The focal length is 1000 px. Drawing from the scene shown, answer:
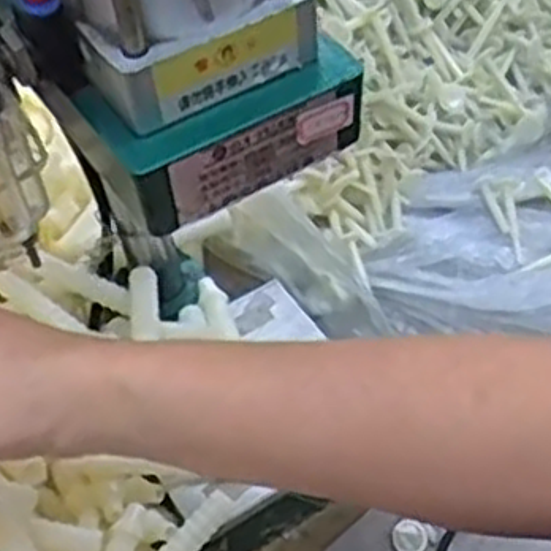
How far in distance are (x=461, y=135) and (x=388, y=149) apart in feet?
0.19

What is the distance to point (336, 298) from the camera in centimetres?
62.2

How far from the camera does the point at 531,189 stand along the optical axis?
669mm

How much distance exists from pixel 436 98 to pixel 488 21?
0.296 feet

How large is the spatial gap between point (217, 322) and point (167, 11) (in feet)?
0.89

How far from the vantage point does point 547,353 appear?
0.36 m

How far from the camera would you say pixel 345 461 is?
369 mm

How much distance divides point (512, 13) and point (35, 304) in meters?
0.43

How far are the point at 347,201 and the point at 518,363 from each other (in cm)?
32.4

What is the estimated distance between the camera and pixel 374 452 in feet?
1.20

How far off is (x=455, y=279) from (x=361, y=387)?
0.29m

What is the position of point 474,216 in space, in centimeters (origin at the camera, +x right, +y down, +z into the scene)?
(13.5, -4.1, 66.9)

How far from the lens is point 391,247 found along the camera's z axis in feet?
2.14

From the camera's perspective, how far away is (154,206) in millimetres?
349

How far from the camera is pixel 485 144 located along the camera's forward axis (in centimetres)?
69.9

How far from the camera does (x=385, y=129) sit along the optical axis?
683mm

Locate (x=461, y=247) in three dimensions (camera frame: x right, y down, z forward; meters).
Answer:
(0.124, -0.018, 0.653)

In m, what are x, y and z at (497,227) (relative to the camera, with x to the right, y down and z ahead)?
(0.150, -0.033, 0.661)
